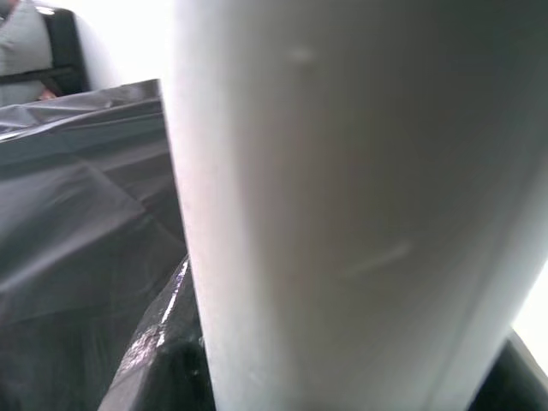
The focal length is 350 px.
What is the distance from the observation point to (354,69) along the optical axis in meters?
0.037

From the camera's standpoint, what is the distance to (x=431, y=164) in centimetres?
4.0

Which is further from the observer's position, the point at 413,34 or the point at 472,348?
the point at 472,348

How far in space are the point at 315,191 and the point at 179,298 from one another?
0.036m

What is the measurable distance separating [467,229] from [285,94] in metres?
0.030

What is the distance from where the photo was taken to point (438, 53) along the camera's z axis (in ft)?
0.114

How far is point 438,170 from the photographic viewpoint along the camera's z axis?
0.040 metres

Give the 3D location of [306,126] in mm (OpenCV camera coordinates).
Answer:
(4, -9, 40)

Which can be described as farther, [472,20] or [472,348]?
[472,348]

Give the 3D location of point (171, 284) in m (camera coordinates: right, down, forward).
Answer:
(-0.020, 0.016, 0.068)

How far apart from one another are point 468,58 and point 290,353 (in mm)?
46

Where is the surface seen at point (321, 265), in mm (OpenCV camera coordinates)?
(6, 9, 47)

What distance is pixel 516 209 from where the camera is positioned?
0.045m

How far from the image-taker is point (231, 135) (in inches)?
1.63

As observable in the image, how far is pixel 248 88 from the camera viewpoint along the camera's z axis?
0.127ft

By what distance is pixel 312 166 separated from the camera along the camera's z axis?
0.138ft

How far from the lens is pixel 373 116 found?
0.038m

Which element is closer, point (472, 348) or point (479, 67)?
point (479, 67)

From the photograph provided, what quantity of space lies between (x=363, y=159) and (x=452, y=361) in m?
0.043

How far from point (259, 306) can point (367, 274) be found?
1.7cm

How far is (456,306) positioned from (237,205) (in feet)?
0.123
